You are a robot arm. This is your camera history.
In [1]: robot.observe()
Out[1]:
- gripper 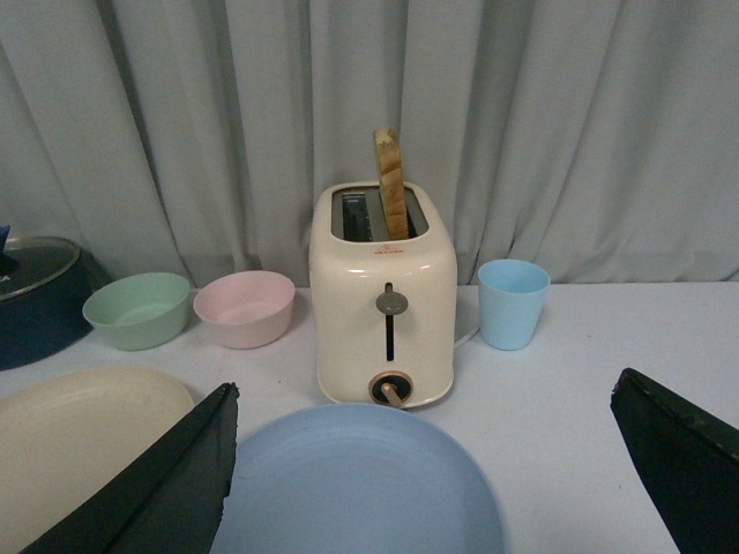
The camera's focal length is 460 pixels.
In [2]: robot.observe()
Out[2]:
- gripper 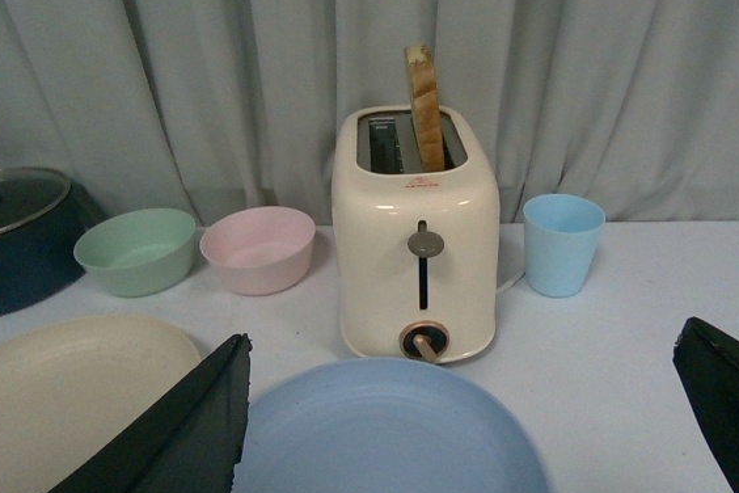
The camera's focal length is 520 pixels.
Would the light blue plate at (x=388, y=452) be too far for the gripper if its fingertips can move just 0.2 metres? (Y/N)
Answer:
Y
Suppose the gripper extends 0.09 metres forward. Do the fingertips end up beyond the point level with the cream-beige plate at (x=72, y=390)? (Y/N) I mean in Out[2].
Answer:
N
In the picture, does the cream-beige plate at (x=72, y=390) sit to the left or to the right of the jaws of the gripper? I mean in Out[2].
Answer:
left
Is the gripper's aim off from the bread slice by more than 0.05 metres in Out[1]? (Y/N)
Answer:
N
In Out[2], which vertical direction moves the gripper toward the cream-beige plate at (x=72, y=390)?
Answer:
down
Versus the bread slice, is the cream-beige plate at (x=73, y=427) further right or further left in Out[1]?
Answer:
left
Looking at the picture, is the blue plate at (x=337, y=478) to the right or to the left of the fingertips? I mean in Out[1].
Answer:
left
